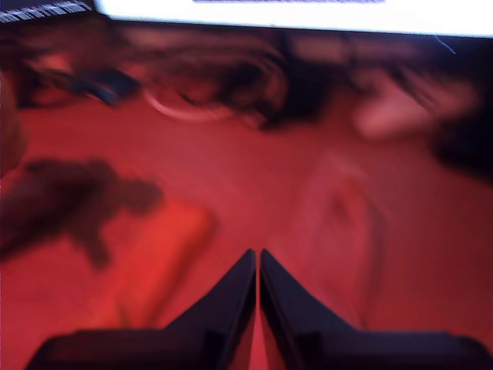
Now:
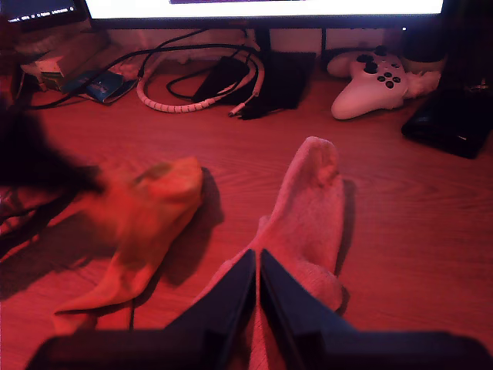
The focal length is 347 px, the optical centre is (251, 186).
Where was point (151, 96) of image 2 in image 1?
[163, 101]
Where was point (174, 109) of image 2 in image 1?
[187, 116]
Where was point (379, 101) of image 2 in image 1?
[411, 120]
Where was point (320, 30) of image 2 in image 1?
[347, 40]
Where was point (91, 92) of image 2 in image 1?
[98, 93]
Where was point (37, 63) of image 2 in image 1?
[46, 60]
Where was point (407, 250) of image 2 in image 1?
[443, 297]
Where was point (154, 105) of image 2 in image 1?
[166, 111]
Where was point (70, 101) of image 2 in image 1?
[78, 101]
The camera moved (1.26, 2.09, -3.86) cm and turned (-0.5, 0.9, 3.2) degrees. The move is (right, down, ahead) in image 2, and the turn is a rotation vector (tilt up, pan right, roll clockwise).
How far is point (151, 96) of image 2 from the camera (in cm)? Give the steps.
Match in image 1: (163, 101)
Lens distortion: small
Corrected for the turn = (163, 101) rotated by (0.5, -0.9, -3.2) degrees = (152, 103)
Shift in y = 103 - 96 = 7 px, too small to triangulate
Depth ≈ 61.9 cm
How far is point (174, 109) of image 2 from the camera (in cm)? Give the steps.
Match in image 1: (187, 116)
Lens distortion: small
Corrected for the turn = (187, 116) rotated by (0.5, -0.9, -3.2) degrees = (177, 116)
Shift in y = 116 - 109 = 7 px, too small to triangulate
Depth ≈ 56.8 cm
